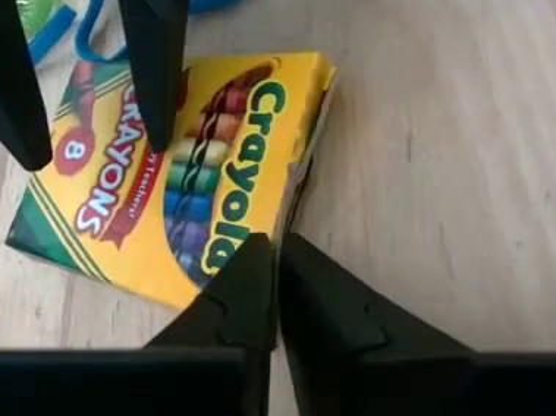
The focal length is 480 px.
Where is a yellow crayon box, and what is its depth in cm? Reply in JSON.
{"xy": [140, 214], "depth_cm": 12.8}
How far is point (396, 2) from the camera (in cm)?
12.5
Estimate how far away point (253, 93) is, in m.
0.12
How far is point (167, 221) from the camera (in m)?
0.12
